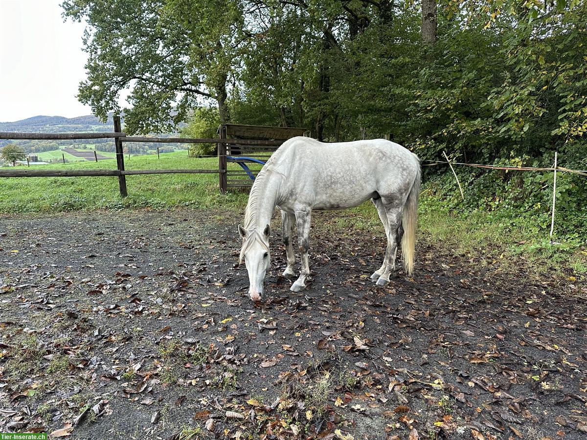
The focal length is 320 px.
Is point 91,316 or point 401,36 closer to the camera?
point 91,316

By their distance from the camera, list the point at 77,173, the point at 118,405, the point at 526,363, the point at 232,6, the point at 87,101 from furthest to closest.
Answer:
the point at 87,101 → the point at 232,6 → the point at 77,173 → the point at 526,363 → the point at 118,405

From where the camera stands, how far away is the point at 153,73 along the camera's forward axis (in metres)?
16.9

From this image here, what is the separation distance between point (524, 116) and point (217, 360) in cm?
660

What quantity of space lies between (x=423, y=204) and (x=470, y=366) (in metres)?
5.91

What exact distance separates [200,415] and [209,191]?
26.1 ft

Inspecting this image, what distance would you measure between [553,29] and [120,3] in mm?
17893

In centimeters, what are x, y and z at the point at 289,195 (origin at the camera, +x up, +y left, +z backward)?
(30, 5, -391)

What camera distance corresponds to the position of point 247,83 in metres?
12.8

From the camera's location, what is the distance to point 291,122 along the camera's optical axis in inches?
656

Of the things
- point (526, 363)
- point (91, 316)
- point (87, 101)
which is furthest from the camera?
point (87, 101)

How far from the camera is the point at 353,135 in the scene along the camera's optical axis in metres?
12.8

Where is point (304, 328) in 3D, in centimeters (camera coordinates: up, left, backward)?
(-106, -10, -313)

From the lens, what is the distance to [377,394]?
2.29m

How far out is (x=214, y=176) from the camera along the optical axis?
12484 mm

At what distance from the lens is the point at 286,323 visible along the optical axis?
10.6 feet

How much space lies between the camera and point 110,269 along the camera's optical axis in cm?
439

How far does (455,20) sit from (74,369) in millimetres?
11115

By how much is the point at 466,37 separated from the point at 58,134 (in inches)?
385

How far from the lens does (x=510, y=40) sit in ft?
18.1

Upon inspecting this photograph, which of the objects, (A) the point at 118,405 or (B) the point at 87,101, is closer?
(A) the point at 118,405

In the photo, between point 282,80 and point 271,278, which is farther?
point 282,80

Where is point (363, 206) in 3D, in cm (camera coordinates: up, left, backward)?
(36, -185, -847)
